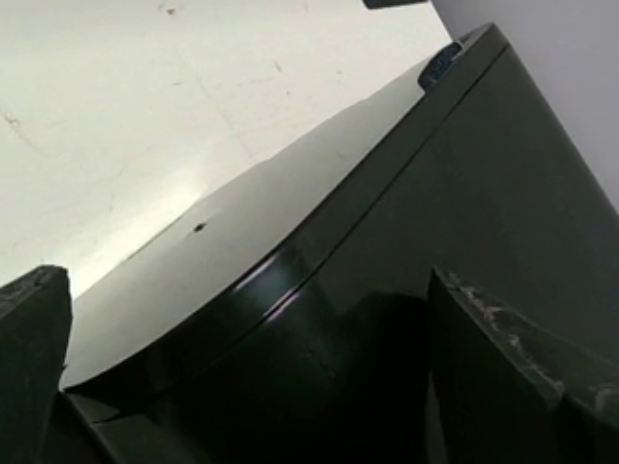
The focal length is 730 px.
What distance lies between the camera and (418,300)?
15.2cm

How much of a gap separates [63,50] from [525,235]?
0.792 feet

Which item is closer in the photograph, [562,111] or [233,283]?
[233,283]

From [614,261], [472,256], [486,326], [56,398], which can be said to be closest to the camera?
[486,326]

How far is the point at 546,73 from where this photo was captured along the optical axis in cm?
67.7

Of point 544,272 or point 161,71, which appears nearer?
point 544,272

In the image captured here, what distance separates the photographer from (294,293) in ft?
0.423

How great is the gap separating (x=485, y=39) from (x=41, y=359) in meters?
0.156

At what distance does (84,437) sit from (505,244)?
0.111m

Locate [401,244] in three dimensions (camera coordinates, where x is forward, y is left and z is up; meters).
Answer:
(0.155, -0.019, -0.003)

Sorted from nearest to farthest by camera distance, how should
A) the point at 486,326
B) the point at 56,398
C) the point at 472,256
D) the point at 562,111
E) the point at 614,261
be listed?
the point at 486,326 → the point at 56,398 → the point at 472,256 → the point at 614,261 → the point at 562,111

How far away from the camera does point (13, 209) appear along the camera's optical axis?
291 millimetres

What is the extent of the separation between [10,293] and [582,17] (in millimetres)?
630

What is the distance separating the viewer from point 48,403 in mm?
133

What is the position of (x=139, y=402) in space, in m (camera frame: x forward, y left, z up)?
(0.119, 0.028, -0.028)

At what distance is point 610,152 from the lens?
66.7 centimetres

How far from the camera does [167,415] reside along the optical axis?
0.118 meters

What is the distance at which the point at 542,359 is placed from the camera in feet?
0.317

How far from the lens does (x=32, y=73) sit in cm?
31.9

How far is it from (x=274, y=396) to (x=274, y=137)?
0.310 metres

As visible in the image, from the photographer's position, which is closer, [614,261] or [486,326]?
[486,326]

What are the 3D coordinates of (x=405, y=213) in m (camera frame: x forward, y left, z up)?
(0.160, -0.021, 0.004)

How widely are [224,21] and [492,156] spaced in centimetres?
27.3
